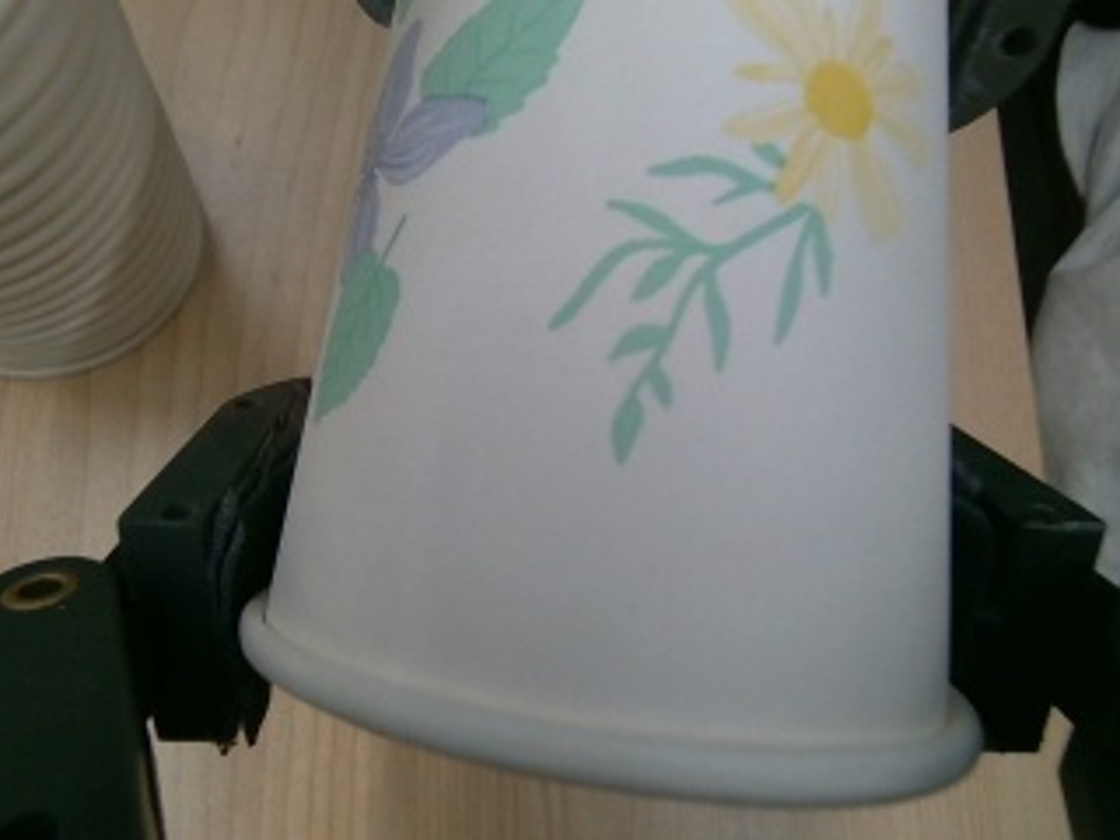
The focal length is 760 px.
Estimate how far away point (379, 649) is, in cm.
6.2
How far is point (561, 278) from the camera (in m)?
0.06
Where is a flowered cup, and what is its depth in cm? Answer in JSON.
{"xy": [652, 439], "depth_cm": 5.8}
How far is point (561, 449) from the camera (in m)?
0.06
